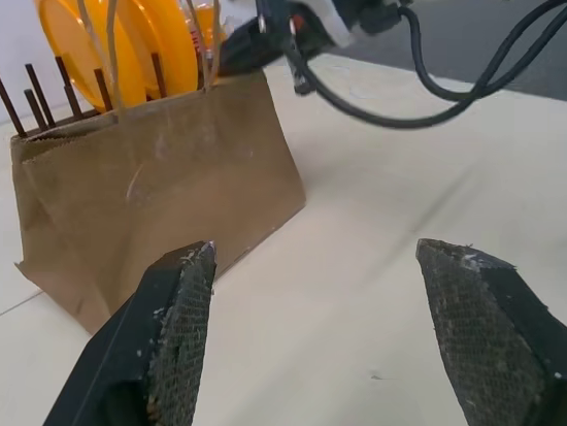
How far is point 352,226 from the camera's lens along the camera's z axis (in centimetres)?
32.9

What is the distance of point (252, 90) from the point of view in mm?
311

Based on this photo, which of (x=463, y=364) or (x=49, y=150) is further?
(x=49, y=150)

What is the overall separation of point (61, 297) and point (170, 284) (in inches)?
8.97

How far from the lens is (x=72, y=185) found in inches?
8.52

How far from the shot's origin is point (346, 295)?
26.9 cm

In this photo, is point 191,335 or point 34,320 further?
point 34,320

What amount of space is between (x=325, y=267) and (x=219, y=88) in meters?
0.147

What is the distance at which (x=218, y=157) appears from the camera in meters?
0.290

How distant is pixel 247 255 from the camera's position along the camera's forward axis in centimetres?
30.7

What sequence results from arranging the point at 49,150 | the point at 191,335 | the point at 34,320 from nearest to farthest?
1. the point at 191,335
2. the point at 49,150
3. the point at 34,320

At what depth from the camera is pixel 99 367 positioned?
0.060 m

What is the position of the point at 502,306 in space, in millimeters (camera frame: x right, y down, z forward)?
(37, 16, 68)

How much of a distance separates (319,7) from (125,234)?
17.6 cm

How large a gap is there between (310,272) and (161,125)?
0.141 m

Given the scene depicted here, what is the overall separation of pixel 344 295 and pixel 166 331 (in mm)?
216

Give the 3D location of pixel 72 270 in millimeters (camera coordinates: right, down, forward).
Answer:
(-123, 34, 235)

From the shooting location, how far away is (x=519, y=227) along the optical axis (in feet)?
1.064

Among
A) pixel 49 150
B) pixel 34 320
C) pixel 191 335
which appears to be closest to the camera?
pixel 191 335

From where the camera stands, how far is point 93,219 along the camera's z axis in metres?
0.227

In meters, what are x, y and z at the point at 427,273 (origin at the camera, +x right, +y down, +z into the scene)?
(0.035, 0.015, 0.098)

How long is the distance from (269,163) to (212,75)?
3.11 inches

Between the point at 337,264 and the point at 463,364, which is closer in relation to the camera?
the point at 463,364
